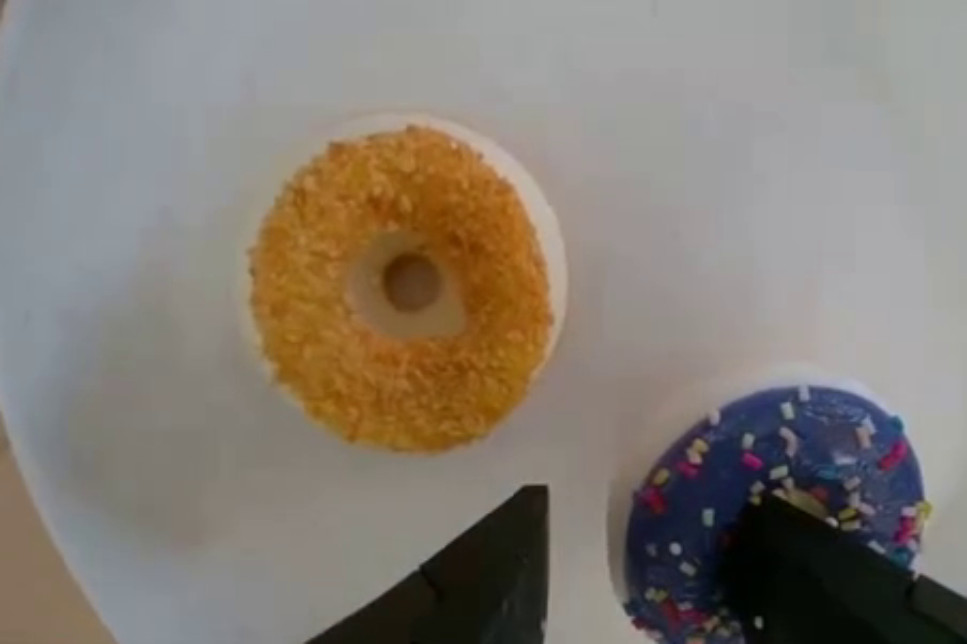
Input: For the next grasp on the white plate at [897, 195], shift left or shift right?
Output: Right
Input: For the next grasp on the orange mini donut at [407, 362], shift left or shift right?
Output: Left
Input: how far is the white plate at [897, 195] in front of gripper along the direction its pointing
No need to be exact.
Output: 4 cm
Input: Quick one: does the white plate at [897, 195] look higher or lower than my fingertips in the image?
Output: Higher
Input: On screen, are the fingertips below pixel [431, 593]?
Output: No
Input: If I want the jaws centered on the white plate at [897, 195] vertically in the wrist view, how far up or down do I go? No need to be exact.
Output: 5 cm up
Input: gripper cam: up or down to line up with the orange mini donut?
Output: Up
